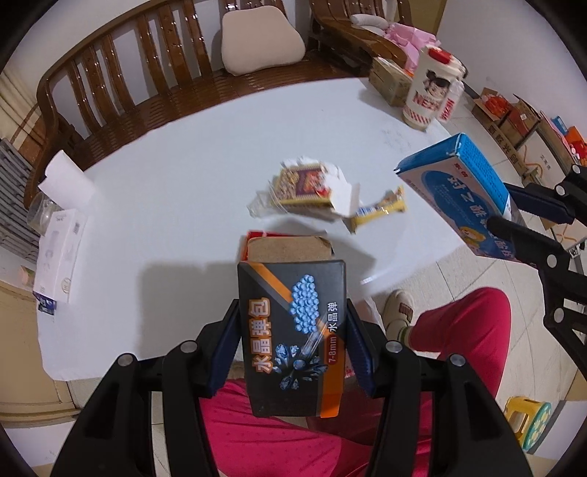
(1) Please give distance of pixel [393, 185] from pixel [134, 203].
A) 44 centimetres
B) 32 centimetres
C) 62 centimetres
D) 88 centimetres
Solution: A)
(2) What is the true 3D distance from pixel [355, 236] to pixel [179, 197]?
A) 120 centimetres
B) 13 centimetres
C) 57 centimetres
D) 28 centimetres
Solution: D)
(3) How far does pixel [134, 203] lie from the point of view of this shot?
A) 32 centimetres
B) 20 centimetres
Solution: A)
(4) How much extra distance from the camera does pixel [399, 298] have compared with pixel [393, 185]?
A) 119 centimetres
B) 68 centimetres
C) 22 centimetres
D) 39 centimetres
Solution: D)
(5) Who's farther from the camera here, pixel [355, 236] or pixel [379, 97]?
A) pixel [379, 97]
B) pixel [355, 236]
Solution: A)
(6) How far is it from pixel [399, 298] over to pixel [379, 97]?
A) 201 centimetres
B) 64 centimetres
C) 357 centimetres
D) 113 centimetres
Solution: B)
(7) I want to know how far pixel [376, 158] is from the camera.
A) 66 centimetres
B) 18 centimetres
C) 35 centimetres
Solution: C)
